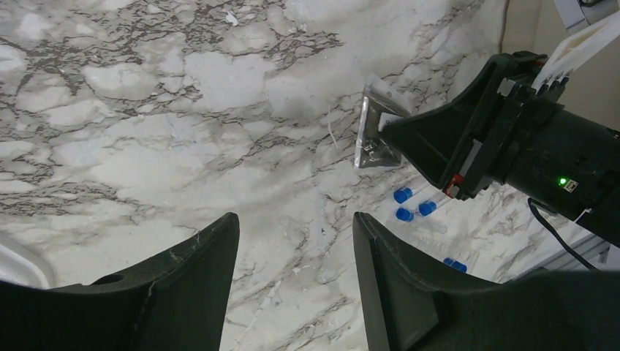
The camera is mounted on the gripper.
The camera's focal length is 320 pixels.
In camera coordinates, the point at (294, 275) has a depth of 30.8 cm.
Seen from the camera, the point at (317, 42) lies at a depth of 25.3 cm.
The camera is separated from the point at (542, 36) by 29.9 cm.
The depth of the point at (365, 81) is 28.2 cm.
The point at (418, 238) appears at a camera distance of 37.6 cm.
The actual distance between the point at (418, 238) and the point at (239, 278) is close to 21.4 cm.
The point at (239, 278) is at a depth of 28.2 cm.
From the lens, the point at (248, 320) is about 30.0 cm away.
